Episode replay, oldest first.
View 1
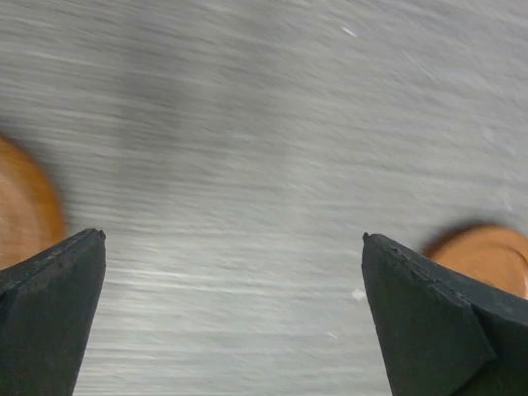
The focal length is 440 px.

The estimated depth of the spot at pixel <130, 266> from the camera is 8.3 inches.
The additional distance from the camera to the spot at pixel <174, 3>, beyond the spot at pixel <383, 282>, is 2.3 inches.
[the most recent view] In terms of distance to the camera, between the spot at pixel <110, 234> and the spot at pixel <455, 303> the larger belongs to the spot at pixel <110, 234>.
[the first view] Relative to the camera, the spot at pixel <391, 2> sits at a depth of 8.7 inches.
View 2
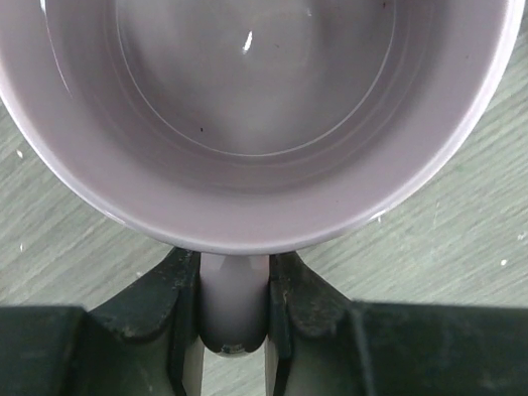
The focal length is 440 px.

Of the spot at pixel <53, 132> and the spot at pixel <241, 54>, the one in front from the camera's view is the spot at pixel <53, 132>.
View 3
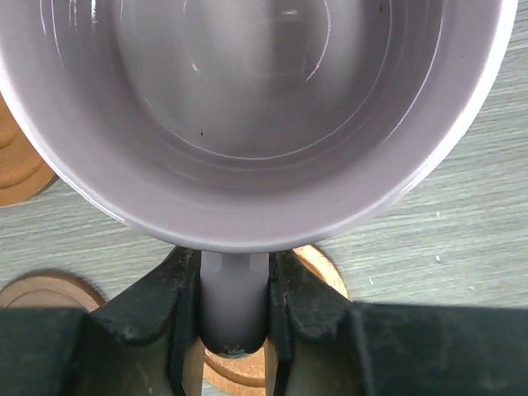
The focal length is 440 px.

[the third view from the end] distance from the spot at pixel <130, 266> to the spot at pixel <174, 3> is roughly 4.9 inches
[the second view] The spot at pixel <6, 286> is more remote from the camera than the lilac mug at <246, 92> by 1.4 inches.
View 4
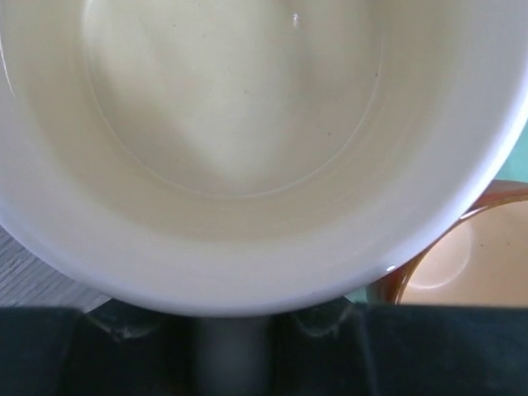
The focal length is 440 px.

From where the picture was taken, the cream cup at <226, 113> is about 5.0 inches away.
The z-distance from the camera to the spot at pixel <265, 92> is 5.0 inches.
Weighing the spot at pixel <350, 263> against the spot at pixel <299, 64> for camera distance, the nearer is the spot at pixel <350, 263>.
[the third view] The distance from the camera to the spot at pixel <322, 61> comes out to 6.0 inches.
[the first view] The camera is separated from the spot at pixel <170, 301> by 8.7 inches.
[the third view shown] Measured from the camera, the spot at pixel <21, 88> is 3.1 inches away.
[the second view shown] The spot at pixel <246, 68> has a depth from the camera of 6.2 inches.
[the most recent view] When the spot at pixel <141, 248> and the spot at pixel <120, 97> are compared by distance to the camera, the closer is the spot at pixel <141, 248>.
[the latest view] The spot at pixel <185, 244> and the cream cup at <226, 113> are 2.2 inches apart.
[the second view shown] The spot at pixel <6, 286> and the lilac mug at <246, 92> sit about 5.6 inches from each other.
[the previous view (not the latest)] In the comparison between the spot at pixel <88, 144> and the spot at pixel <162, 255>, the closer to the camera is the spot at pixel <88, 144>.
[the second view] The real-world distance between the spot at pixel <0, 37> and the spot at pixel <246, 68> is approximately 3.6 inches.
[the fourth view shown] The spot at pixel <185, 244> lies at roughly 3.1 inches from the camera.
